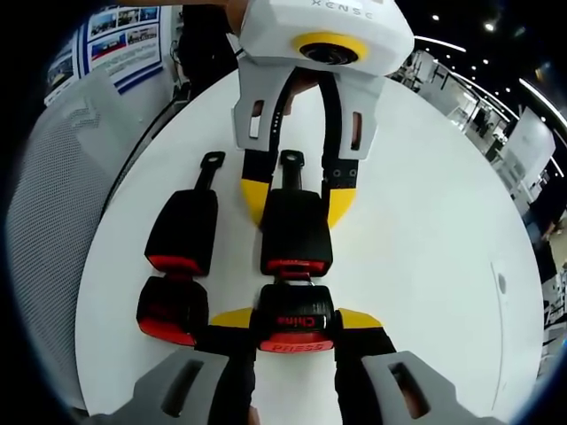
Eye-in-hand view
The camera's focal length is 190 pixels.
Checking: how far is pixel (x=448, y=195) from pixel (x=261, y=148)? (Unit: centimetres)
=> Best guess: 33.6 centimetres.
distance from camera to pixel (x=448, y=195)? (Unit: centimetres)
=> I'd estimate 25.1 centimetres.
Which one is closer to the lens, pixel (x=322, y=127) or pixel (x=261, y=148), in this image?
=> Pixel (x=261, y=148), I think.
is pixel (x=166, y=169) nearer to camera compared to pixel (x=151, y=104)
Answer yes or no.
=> Yes.
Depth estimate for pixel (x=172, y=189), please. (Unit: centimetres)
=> Maybe 18.9 centimetres.
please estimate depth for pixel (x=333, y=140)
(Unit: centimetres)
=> 12.4 centimetres.
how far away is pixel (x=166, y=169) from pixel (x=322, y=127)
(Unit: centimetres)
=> 25.4 centimetres or so.
